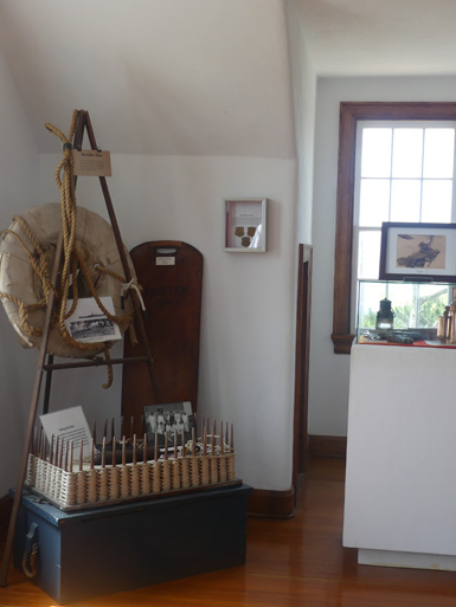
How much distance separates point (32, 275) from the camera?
3.56 m

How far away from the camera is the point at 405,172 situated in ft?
18.4

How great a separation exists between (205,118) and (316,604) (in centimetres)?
242

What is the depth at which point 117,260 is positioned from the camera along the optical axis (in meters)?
3.84

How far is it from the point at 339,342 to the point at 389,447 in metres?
2.12

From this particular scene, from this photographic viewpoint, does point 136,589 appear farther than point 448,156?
No

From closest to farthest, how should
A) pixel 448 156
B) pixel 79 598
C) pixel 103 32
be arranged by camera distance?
pixel 79 598, pixel 103 32, pixel 448 156

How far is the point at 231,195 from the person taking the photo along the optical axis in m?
4.25

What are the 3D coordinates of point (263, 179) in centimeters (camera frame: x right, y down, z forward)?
(19, -67, 423)

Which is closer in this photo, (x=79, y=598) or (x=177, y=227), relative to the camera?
(x=79, y=598)

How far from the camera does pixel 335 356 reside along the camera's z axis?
571 centimetres

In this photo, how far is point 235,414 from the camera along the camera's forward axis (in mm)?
4310

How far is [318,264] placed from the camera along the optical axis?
568 cm

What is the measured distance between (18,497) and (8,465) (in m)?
0.74

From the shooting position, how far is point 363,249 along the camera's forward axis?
5.67m

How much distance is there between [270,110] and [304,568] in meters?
2.25

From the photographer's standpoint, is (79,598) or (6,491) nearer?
(79,598)

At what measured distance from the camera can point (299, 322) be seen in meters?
4.47

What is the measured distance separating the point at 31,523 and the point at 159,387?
1.14m

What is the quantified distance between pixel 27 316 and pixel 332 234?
2791 mm

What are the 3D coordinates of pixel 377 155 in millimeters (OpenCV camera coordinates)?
(1076, -1067, 5635)

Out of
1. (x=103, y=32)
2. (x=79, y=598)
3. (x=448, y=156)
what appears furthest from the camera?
(x=448, y=156)

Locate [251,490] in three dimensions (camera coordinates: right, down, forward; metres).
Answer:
(0.11, 0.87, 3.59)
